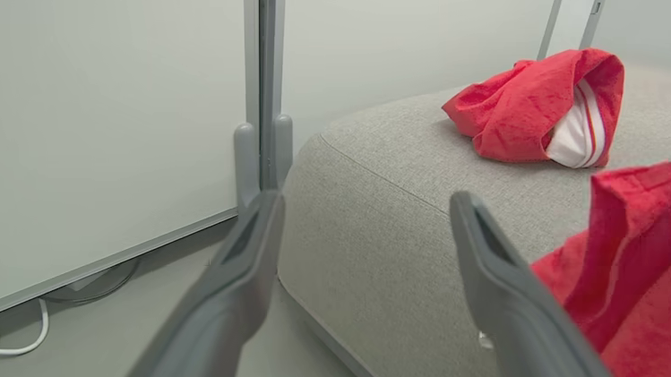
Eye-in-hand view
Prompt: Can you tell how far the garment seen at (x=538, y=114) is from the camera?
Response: about 39.6 centimeters

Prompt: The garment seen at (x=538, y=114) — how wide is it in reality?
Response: about 10.2 centimeters

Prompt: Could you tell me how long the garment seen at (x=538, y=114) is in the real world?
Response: about 15.9 centimeters

